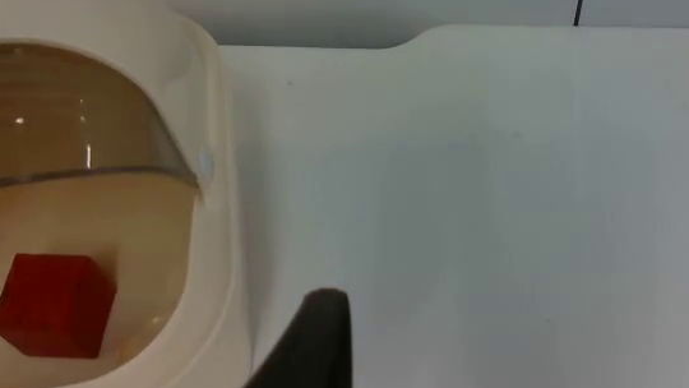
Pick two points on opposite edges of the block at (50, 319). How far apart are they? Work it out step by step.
Actual size ≈ 6.8 cm
Endpoints: (40, 356), (68, 255)
Size in the image = √((68 - 40)² + (356 - 255)²) = 105 px
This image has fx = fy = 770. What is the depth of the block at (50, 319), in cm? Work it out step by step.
Distance = focal length × actual size / size in the image = 770 × 6.8 / 105 = 49.9 cm
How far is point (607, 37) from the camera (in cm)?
64.7
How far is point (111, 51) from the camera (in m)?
0.349
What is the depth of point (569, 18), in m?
0.647
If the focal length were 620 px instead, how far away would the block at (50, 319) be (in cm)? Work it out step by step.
Distance = focal length × actual size / size in the image = 620 × 6.8 / 105 = 40.2 cm
